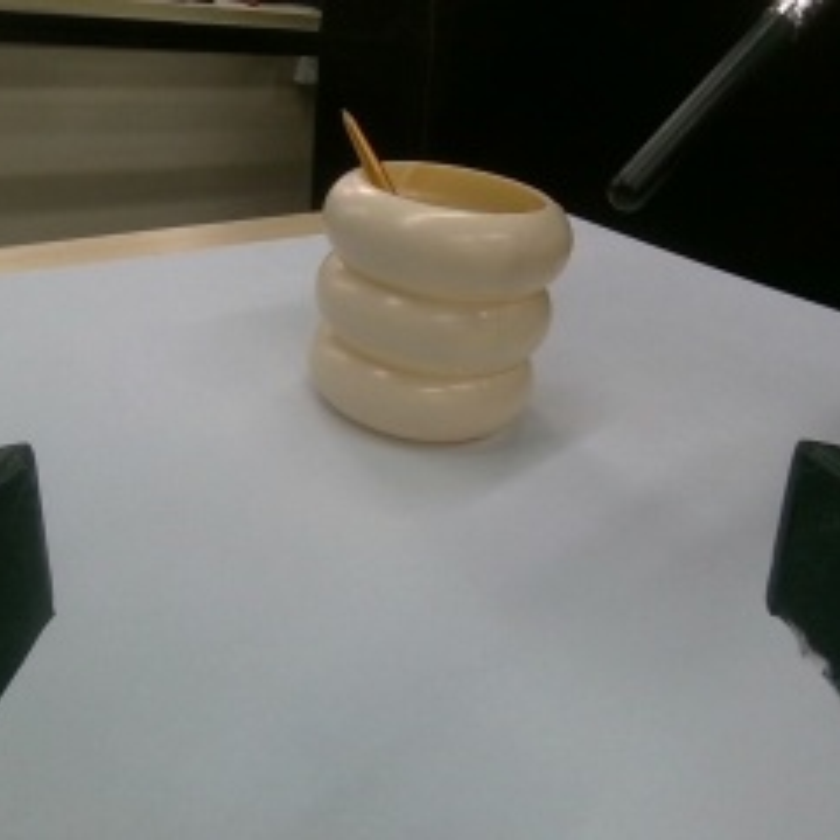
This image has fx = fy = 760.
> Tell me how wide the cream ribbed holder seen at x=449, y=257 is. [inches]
3.7 in
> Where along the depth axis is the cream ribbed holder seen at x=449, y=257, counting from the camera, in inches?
10.9 in
